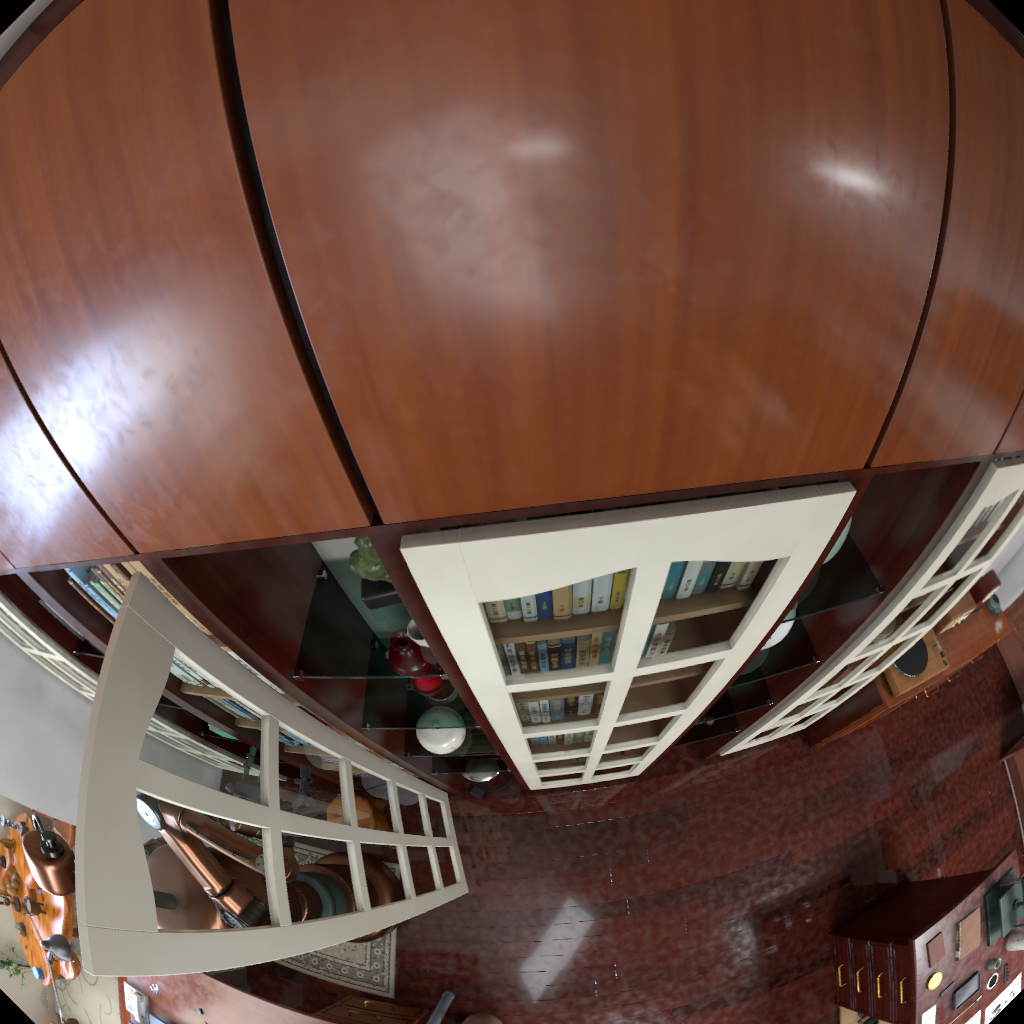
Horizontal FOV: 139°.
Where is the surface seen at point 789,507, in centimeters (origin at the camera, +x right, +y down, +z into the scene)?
(31.2, -0.5, 40.4)

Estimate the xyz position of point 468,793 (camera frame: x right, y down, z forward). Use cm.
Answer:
(-23.0, 148.9, 188.0)

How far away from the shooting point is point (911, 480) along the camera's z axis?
58.7cm

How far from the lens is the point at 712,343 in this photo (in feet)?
0.95

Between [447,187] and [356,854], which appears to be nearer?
[447,187]

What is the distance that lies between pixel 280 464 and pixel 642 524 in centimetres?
35.3

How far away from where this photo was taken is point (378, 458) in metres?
0.35

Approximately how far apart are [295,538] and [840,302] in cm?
58.7

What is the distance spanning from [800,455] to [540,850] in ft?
7.08

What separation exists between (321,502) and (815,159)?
521 millimetres

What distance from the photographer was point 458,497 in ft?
1.28

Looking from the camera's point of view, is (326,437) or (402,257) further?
(326,437)

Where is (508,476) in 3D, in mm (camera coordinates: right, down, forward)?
(-3, -32, 377)

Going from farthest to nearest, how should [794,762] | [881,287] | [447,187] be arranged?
[794,762]
[881,287]
[447,187]

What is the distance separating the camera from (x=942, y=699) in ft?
5.22

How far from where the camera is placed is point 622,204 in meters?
0.22

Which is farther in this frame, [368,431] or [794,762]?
[794,762]

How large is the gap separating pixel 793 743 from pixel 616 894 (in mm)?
1274

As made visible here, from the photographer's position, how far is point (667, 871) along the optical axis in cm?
144.6

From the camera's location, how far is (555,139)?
0.606ft

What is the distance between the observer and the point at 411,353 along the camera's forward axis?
0.29 m

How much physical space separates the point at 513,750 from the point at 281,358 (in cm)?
111.9

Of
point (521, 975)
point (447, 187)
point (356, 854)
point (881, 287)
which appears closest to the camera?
point (447, 187)
